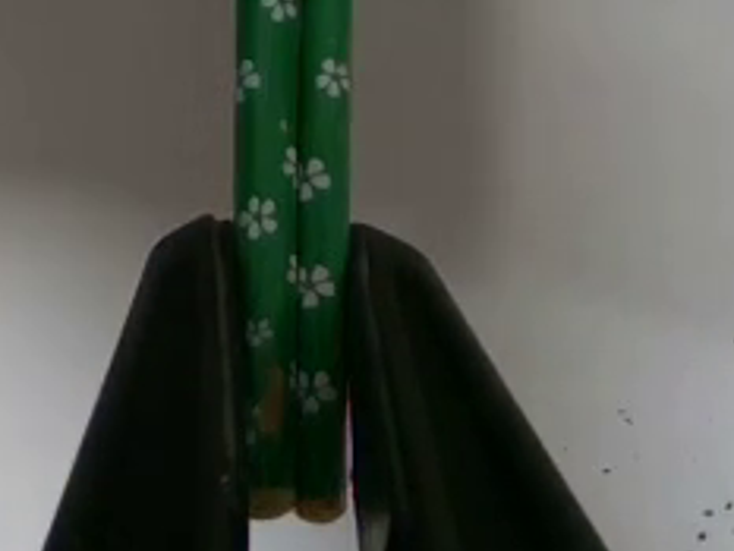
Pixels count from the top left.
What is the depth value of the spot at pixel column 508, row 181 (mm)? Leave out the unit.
177
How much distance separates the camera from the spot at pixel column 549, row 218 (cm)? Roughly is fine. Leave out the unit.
18
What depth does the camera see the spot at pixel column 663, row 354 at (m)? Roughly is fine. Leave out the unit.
0.19
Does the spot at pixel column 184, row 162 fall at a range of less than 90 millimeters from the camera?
no
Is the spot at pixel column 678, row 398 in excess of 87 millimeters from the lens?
yes
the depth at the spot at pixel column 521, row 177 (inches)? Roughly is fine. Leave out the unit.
7
